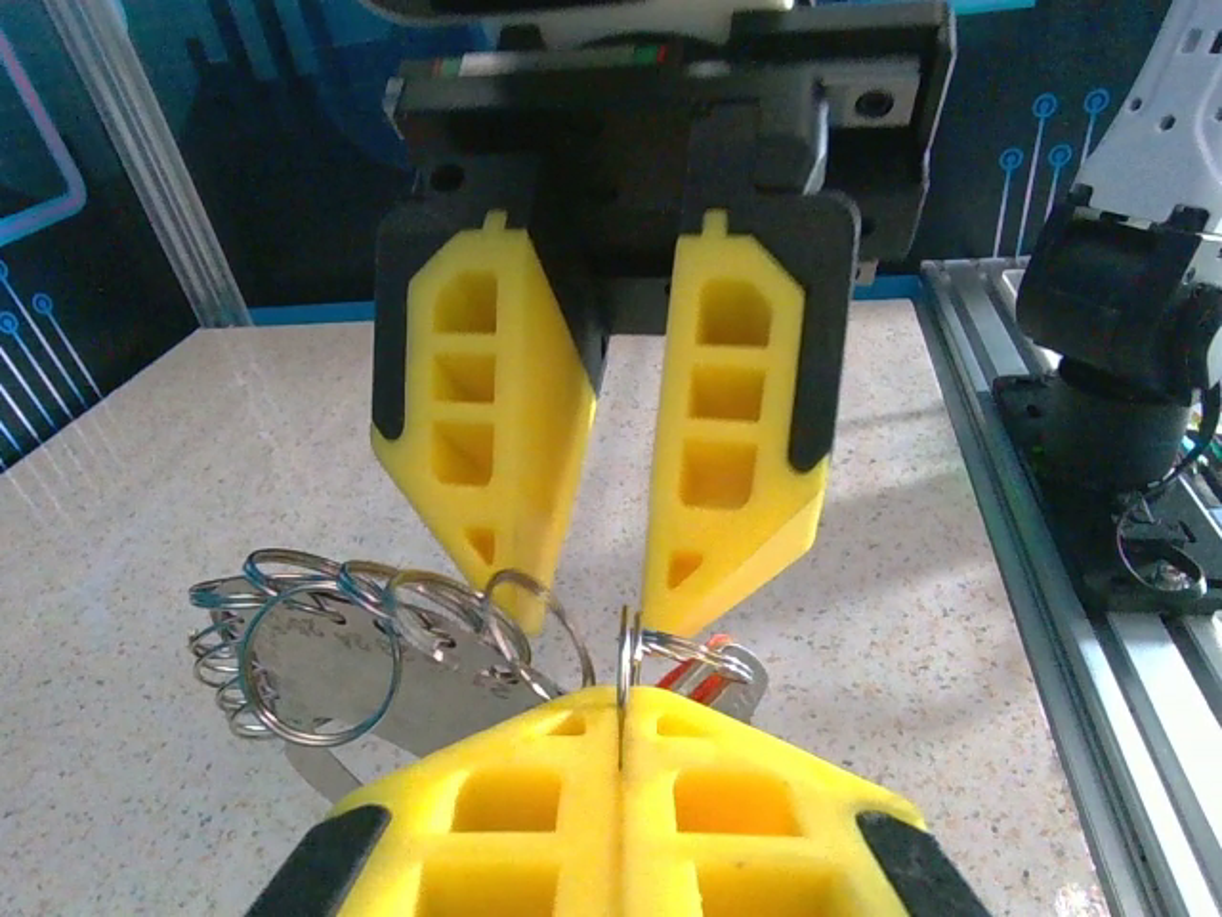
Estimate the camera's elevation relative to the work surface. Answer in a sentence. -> The camera is at 0.280 m.
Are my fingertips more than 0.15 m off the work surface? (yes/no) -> yes
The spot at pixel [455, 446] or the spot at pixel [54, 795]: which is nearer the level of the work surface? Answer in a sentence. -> It's the spot at pixel [54, 795].
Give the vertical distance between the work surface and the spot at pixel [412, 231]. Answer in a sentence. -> It's 0.245 m up.
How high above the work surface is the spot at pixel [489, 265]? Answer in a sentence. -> It's 0.240 m up.
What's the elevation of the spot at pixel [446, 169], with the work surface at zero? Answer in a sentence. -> Its height is 0.251 m.
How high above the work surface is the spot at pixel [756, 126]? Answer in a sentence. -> Its height is 0.254 m.
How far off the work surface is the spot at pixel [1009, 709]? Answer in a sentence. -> Its height is 0.000 m.
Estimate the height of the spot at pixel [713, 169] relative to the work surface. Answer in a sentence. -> It's 0.250 m up.
